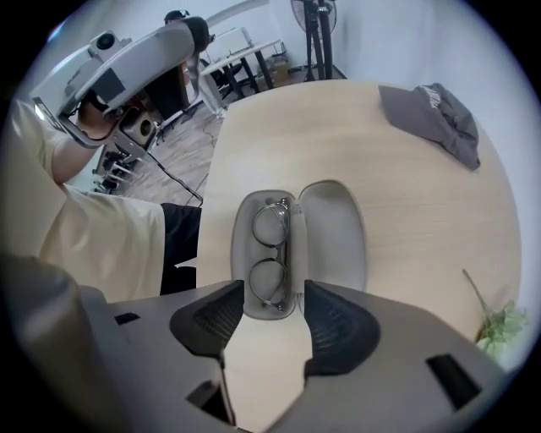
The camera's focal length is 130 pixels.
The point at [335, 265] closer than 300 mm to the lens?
Yes.
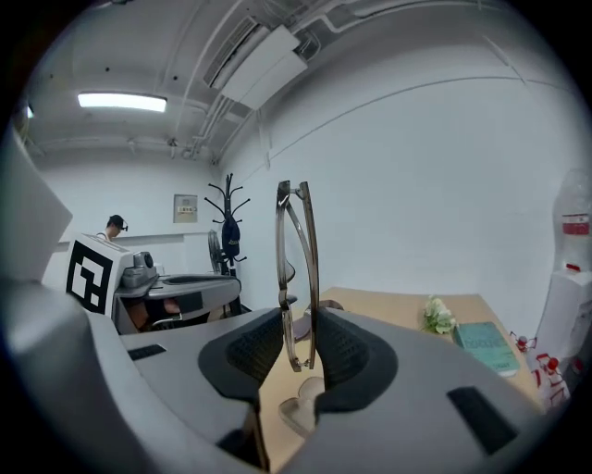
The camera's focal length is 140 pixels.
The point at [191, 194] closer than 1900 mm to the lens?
No.
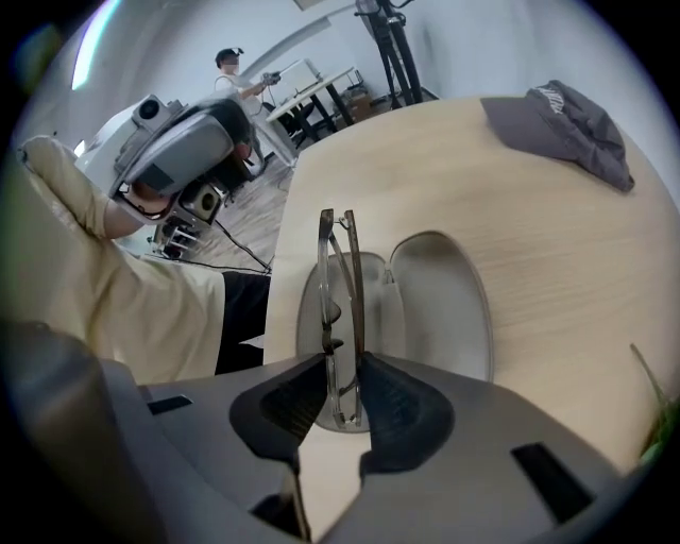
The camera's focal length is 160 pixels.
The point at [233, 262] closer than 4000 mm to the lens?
Yes.
